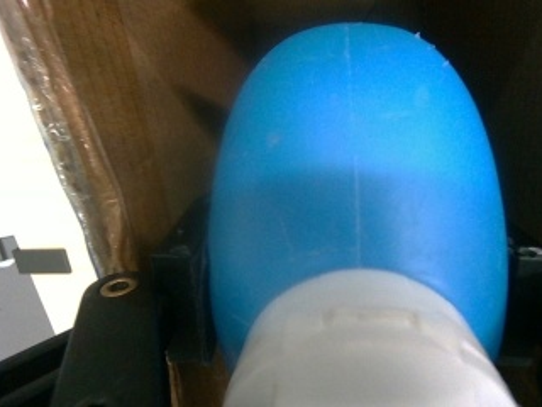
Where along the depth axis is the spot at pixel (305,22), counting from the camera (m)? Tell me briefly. The spot at pixel (305,22) sits 0.195 metres from the camera.
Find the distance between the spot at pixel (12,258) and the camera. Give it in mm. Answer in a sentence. From where the picture was taken, the spot at pixel (12,258) is about 338 millimetres away.
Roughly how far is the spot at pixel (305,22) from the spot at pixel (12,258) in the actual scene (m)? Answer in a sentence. The distance of the spot at pixel (305,22) from the spot at pixel (12,258) is about 0.317 metres.
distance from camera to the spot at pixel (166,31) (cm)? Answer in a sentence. From the viewpoint of this photo, the spot at pixel (166,31) is 10.1 centimetres away.
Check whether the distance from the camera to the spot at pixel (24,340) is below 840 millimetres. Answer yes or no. no
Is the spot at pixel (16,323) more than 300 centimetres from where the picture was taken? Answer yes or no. no
